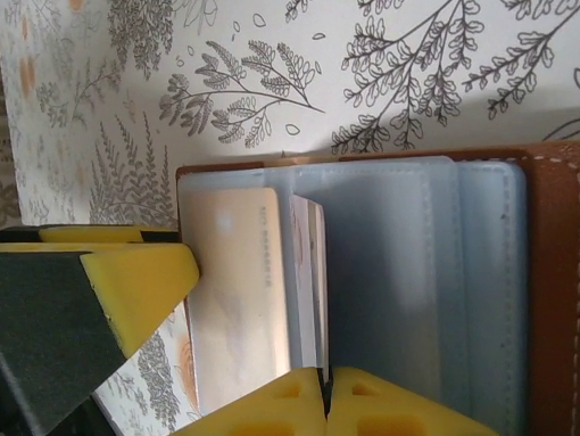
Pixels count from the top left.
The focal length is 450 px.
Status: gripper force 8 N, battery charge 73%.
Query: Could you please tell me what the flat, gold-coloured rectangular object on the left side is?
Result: It appears to be a gold-coloured bank-style card.
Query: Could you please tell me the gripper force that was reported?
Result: 8 N
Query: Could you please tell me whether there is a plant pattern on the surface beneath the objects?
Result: Yes, the surface is decorated with drawings of leafy plants.
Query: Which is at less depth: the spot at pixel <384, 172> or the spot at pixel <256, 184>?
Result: the spot at pixel <384, 172>
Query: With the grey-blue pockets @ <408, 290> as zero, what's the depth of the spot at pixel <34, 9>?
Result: Close to 290 millimetres.
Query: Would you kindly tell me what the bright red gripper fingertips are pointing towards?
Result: The gripper fingertips are actually yellow, and they are by the cards in the open holder.
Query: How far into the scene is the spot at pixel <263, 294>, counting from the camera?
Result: Maybe 144 millimetres.
